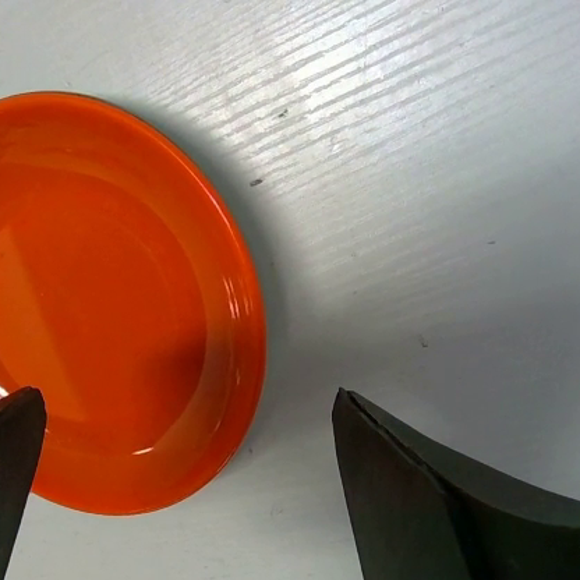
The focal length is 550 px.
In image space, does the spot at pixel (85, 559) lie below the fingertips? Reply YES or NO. YES.
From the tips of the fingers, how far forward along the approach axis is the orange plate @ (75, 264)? It's 2.7 in.
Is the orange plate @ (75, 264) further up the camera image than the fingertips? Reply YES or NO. YES.
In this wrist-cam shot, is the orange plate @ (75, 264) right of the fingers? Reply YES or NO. NO
